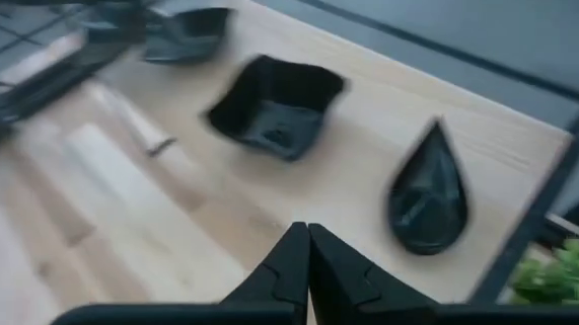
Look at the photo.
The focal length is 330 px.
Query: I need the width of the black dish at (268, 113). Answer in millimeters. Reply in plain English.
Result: A gripper closing on the black dish at (268, 113) needs an opening of about 80 millimeters.
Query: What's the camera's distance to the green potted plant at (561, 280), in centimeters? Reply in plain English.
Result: The camera is separated from the green potted plant at (561, 280) by 22.4 centimeters.
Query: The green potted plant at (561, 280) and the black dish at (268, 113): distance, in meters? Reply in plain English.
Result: The green potted plant at (561, 280) and the black dish at (268, 113) sit about 0.246 meters from each other.
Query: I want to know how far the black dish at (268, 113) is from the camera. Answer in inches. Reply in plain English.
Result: Measured from the camera, the black dish at (268, 113) is 11.3 inches away.
